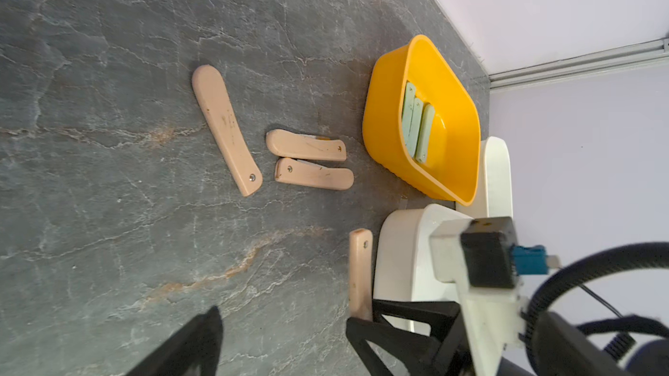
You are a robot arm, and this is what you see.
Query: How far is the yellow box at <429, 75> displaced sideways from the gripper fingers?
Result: Roughly 9.1 centimetres right.
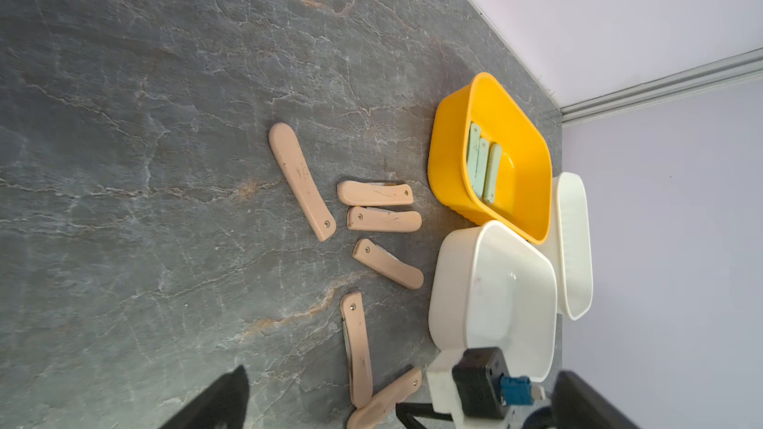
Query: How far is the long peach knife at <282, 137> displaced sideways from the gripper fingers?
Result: Roughly 8.8 centimetres left.
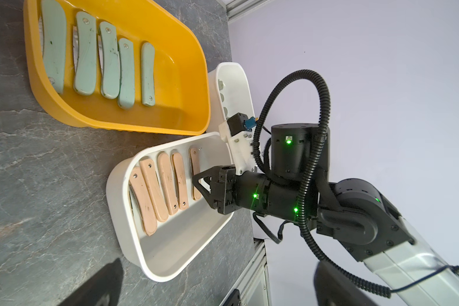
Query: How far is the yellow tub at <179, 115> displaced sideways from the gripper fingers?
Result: Roughly 6.1 centimetres left.
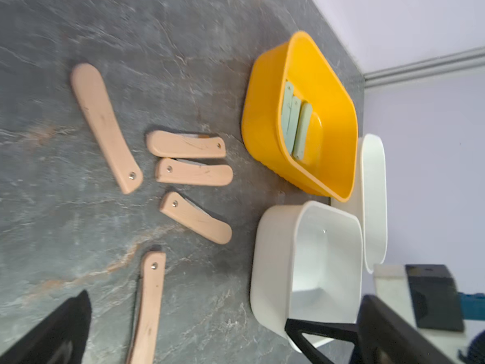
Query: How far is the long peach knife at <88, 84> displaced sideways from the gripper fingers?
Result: Roughly 9.6 centimetres left.
